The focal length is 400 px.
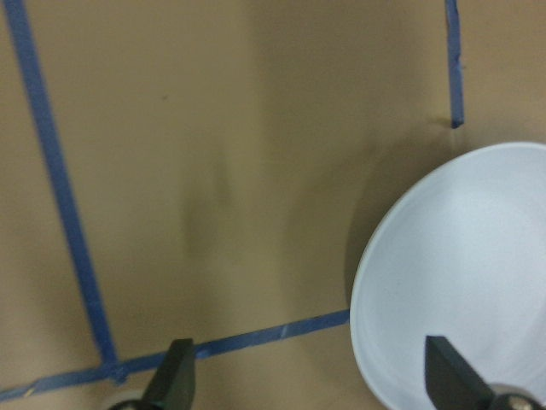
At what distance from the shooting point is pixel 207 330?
24.8cm

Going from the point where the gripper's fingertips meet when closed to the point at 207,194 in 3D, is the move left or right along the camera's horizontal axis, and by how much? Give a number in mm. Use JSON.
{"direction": "left", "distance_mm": 52}

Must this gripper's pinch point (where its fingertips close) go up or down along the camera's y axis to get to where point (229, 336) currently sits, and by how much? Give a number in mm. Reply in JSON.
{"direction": "down", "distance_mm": 25}

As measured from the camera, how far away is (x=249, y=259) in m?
0.246

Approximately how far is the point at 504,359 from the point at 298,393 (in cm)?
16.5

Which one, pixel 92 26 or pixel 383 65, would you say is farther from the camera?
pixel 383 65

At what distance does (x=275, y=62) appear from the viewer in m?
0.231

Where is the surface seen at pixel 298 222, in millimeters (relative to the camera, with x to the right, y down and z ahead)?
(14, 10, 250)

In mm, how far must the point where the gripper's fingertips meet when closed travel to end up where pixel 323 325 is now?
109

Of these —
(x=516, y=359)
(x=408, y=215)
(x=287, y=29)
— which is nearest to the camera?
(x=287, y=29)

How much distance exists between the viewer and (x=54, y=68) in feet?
0.674

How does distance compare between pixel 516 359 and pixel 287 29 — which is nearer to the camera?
pixel 287 29

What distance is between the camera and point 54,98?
20.8 centimetres

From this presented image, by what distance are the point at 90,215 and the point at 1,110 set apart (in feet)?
0.225

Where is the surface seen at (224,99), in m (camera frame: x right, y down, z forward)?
(-0.029, -0.062, 0.228)

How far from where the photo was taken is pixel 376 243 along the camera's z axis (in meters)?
0.245

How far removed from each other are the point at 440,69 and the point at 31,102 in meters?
0.242

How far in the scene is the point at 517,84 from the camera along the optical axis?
271mm

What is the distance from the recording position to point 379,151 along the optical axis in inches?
10.03

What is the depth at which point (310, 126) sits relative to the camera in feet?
0.794

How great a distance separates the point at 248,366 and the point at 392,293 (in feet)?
0.351

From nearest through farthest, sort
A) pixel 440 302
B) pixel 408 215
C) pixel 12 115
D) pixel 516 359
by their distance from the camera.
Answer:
pixel 12 115
pixel 408 215
pixel 440 302
pixel 516 359

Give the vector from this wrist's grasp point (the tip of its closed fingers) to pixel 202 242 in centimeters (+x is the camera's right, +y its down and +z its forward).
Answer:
(-5.6, -3.6, 7.8)

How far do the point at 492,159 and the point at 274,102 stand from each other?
0.482 feet

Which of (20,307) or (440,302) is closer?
(20,307)

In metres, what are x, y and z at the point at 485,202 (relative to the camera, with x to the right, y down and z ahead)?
(0.146, -0.003, 0.275)

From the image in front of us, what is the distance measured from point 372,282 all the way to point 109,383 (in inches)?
6.83
